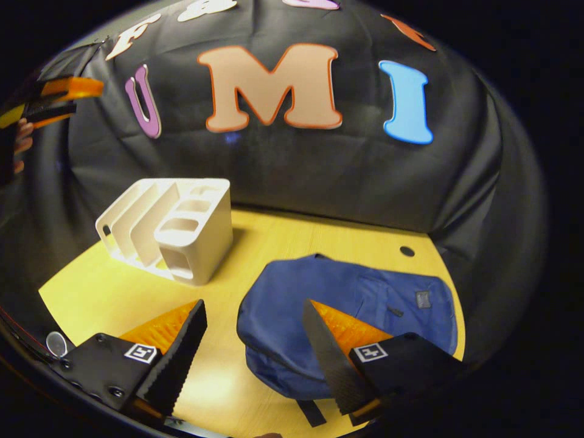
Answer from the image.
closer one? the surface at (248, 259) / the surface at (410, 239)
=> surface at (248, 259)
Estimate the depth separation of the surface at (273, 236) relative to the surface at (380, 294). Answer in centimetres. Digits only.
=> 24
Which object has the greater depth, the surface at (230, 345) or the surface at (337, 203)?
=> surface at (337, 203)
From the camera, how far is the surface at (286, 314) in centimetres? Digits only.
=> 26
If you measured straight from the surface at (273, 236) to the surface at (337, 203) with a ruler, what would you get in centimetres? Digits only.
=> 23
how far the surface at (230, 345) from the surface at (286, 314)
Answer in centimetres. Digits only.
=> 11
